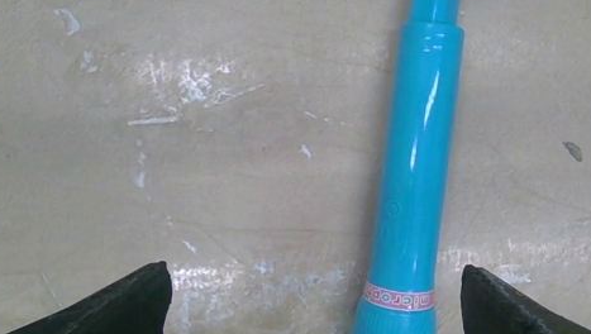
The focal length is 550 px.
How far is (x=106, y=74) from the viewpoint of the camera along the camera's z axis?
29.3 centimetres

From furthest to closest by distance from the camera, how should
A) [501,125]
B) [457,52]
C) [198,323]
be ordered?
[198,323] → [501,125] → [457,52]

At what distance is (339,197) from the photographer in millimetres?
296

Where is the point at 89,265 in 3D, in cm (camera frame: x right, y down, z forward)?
(-11.2, 5.4, 30.6)

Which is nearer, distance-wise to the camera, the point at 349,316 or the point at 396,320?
the point at 396,320

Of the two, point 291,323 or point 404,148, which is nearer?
point 404,148

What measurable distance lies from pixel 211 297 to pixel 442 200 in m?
0.138

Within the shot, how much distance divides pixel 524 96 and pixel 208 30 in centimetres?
17.1

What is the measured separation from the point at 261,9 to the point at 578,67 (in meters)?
0.172

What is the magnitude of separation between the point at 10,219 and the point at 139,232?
69mm

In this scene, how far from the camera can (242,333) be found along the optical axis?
308mm

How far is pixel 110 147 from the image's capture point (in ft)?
0.977

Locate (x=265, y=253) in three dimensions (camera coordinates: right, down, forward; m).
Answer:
(-0.016, 0.048, 0.302)

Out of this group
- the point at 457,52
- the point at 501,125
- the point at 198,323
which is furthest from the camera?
the point at 198,323

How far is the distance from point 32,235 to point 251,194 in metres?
0.121

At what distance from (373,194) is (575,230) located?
117 millimetres

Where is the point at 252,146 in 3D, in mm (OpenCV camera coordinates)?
(-22, -11, 295)

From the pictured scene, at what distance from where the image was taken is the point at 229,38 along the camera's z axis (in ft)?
0.946

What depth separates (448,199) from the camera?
0.963 feet

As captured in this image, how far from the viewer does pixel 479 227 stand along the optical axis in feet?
0.968

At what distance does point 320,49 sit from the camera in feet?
0.941

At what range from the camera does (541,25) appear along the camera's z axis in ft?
0.919

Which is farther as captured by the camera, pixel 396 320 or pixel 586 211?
pixel 586 211
